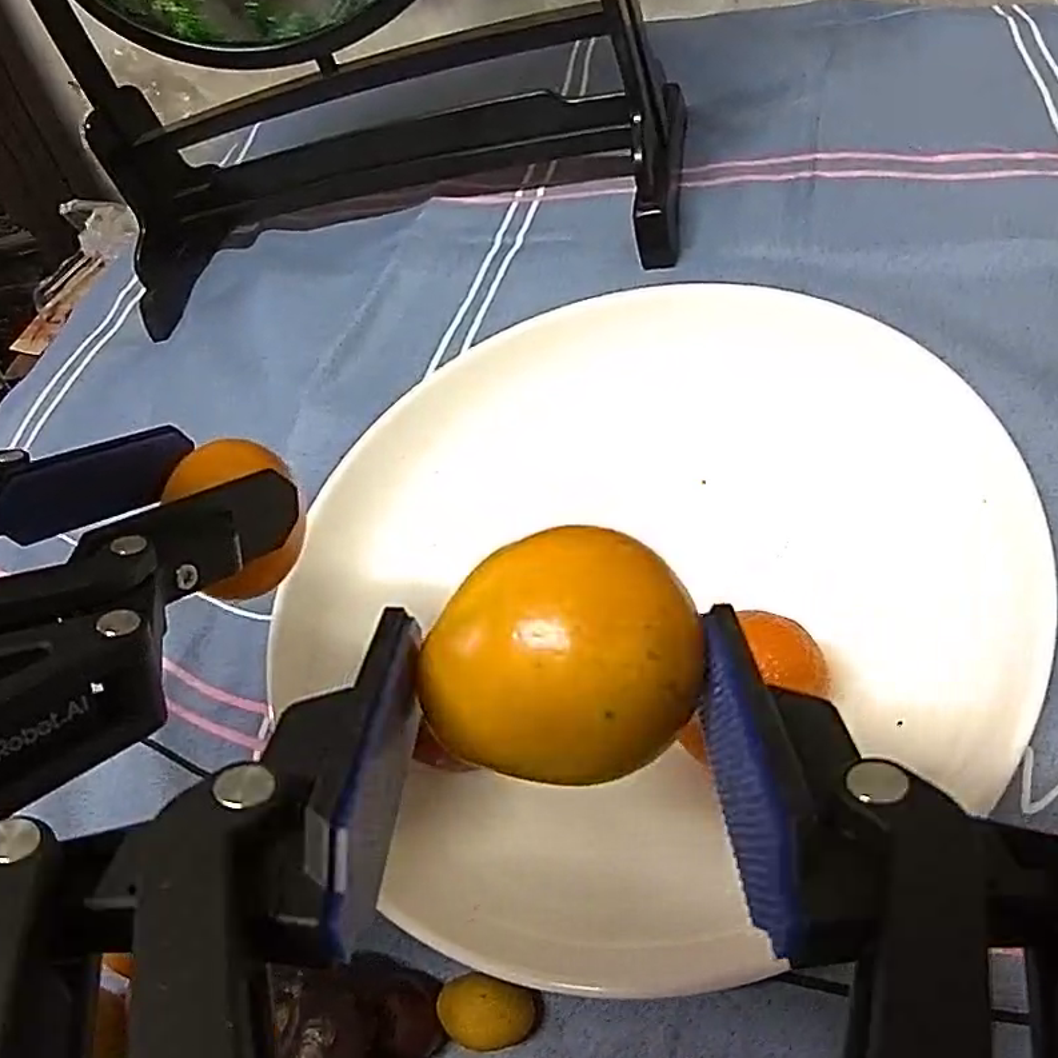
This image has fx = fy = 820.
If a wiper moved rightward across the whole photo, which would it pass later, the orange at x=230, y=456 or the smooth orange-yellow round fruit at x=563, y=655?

the smooth orange-yellow round fruit

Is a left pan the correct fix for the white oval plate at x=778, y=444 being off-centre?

no

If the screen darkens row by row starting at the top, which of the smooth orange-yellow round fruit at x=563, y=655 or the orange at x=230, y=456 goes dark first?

the orange

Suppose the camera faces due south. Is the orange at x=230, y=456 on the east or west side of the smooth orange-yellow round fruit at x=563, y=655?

east

